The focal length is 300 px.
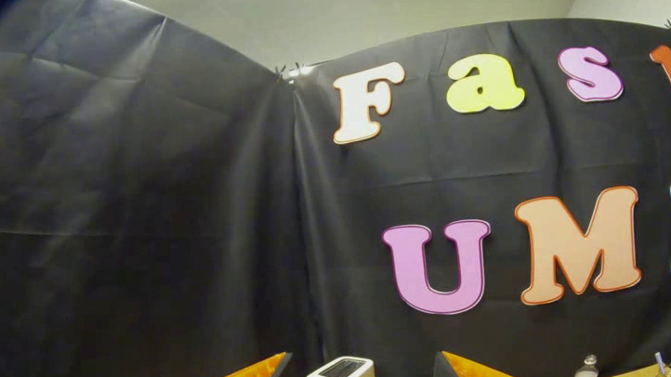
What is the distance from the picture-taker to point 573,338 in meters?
0.488

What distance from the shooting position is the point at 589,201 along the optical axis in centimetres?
52.2

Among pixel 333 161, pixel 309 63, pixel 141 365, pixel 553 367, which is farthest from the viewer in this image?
pixel 309 63

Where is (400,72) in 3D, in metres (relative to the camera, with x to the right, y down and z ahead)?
(0.200, -0.437, 0.896)

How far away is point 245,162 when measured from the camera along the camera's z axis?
32.45 inches

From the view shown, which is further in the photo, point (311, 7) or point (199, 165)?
point (311, 7)

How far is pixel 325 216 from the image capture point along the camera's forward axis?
95.4cm

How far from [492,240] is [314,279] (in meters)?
0.583

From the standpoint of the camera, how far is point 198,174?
2.200 feet

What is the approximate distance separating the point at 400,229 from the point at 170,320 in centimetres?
64.5

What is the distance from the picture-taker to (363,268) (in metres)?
0.859

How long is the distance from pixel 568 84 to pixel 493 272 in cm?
62.5

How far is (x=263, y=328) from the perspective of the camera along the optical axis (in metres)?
0.718

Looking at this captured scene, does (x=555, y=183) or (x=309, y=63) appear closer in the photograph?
(x=555, y=183)

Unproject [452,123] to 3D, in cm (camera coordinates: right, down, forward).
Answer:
(31.5, -21.0, 76.1)

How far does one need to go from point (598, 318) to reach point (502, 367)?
0.311 metres

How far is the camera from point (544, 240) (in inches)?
22.52

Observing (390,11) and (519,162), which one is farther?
(390,11)

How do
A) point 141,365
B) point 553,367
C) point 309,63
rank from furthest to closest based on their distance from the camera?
point 309,63, point 553,367, point 141,365

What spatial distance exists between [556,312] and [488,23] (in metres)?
1.010

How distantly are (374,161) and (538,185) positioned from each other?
1.554 feet

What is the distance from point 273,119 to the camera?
97.8 centimetres

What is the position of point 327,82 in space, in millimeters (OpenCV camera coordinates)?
(-36, -455, 1054)
